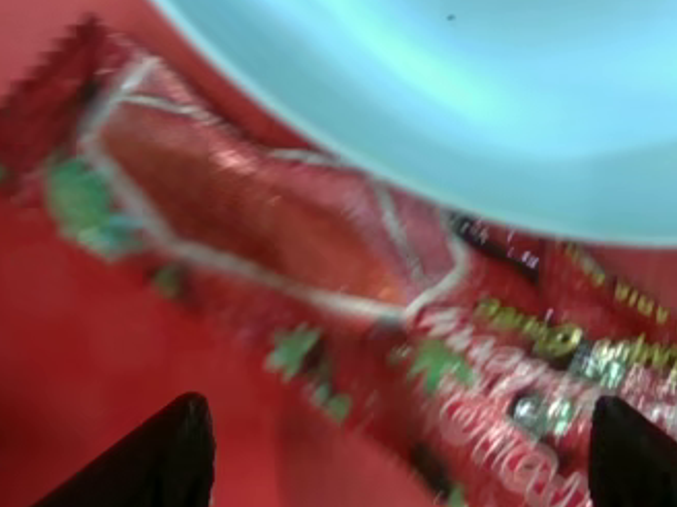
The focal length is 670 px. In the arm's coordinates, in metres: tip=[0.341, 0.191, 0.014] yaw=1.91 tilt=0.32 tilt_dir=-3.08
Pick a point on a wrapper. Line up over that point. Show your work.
Wrapper: at (455, 330)
Spot straight below the gripper: (387, 361)
Error right in the image: about 0.012 m
Error up in the image: about 0.006 m
Image right, in the arm's axes = (cos(yaw), sin(yaw)) = (cos(1.91), sin(1.91)) = (-0.333, 0.943)
Image up, in the arm's axes = (-sin(yaw), cos(yaw)) = (-0.943, -0.333)
Move = error right * image right + error up * image up = 0.012 * (-0.333, 0.943) + 0.006 * (-0.943, -0.333) = (-0.010, 0.009) m
New position = tip + move = (0.341, 0.191) + (-0.010, 0.009) = (0.331, 0.200) m
Distance to move = sqrt((-0.010)^2 + 0.009^2) = 0.013 m
Lined up before moving (within 0.02 m)? 0.013 < 0.02, so yes
